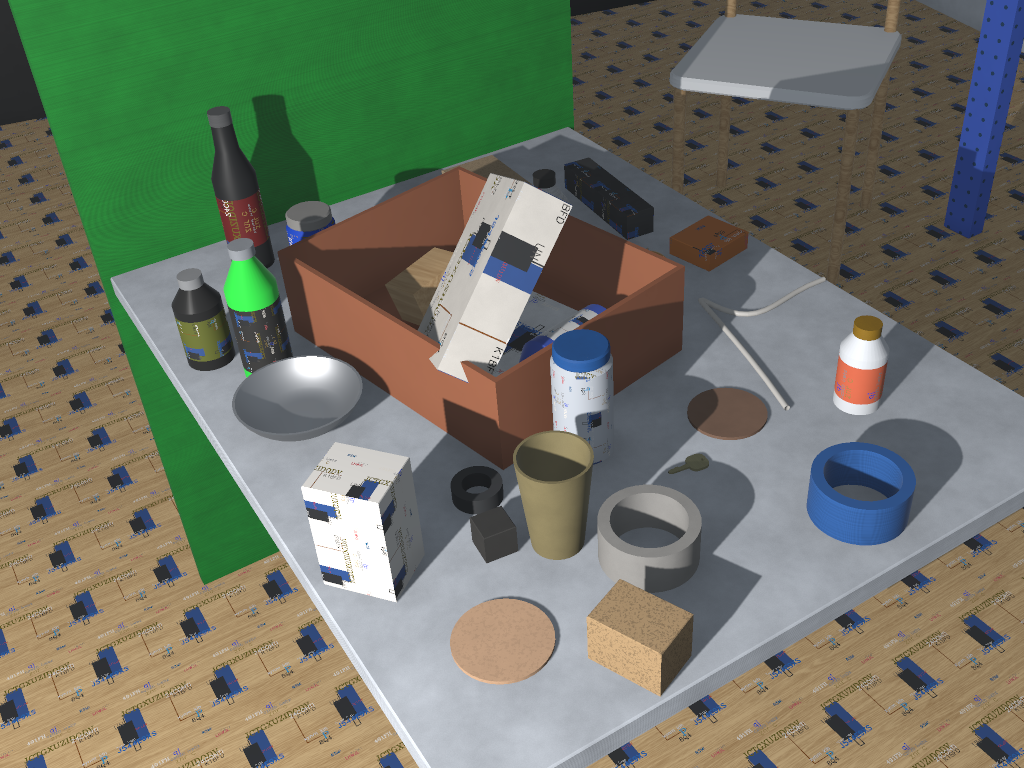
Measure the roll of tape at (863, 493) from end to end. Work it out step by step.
Physical size: about 9.6 cm
Edges: (809, 483), (911, 503)
Apparent size = sqrt((911 - 809)^2 + (503 - 483)^2) = 104 px
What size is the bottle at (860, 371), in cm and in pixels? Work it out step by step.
Physical size: about 11.5 cm
Edges: (854, 414), (869, 315)
Apparent size = sqrt((869 - 854)^2 + (414 - 315)^2) = 100 px
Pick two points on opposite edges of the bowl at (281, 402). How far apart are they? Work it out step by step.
Physical size: about 14.9 cm
Edges: (234, 414), (361, 382)
Apparent size = sqrt((361 - 234)^2 + (414 - 382)^2) = 131 px
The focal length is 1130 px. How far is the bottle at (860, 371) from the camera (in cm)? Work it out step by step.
Distance from the camera = focal length * physical size / apparent size = 1130 * 11.5 / 100 = 129.9 cm
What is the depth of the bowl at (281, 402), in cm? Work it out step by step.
Distance from the camera = focal length * physical size / apparent size = 1130 * 14.9 / 131 = 128.5 cm
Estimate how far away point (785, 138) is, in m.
3.239
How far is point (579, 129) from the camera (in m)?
3.373
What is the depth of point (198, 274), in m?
1.363
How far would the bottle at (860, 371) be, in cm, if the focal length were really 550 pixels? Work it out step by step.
Distance from the camera = focal length * physical size / apparent size = 550 * 11.5 / 100 = 63.2 cm
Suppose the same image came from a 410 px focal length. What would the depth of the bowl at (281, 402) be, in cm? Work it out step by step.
Distance from the camera = focal length * physical size / apparent size = 410 * 14.9 / 131 = 46.6 cm
